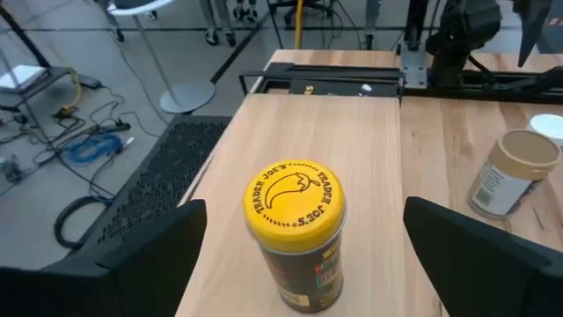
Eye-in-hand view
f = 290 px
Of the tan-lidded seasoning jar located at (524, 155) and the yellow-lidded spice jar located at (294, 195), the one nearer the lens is the yellow-lidded spice jar.
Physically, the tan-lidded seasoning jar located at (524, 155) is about 4.6 inches in length.
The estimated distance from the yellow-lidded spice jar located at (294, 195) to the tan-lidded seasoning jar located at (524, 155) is 12.5 inches.
